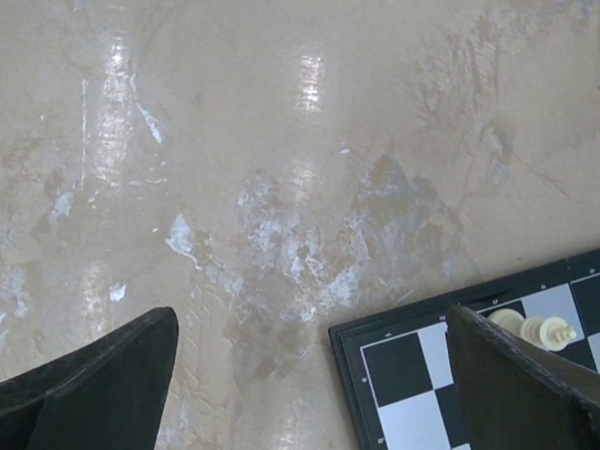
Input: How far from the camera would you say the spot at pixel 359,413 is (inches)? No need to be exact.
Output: I'd estimate 11in.
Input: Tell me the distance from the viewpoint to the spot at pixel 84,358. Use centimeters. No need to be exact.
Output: 10cm.
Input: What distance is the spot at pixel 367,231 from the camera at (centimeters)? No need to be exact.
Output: Around 32cm.
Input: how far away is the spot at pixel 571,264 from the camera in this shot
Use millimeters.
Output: Around 312mm.
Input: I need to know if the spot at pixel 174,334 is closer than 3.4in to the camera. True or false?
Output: false
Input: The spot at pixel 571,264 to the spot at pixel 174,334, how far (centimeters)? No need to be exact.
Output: Close to 27cm.
